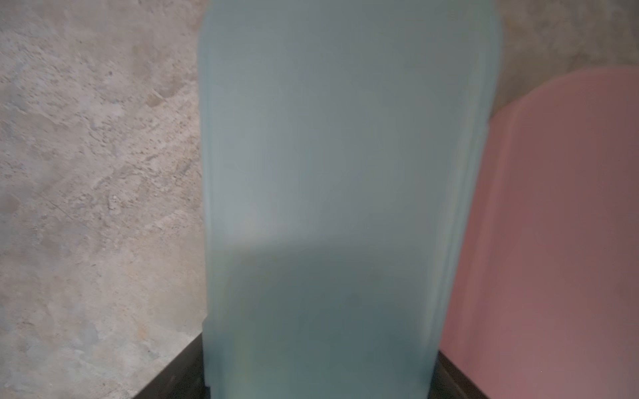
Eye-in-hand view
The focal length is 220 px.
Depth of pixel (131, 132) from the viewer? Approximately 11.3 centimeters.
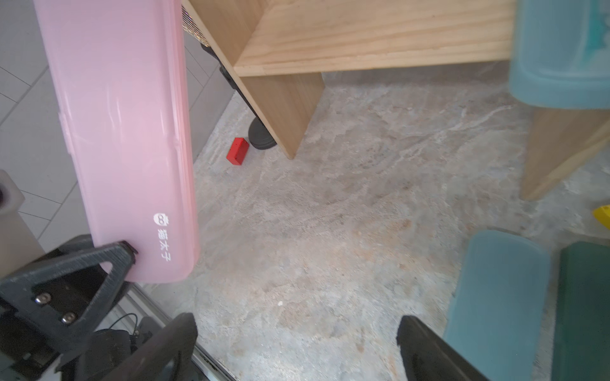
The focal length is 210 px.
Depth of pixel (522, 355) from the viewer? Approximately 23.6 centimeters.
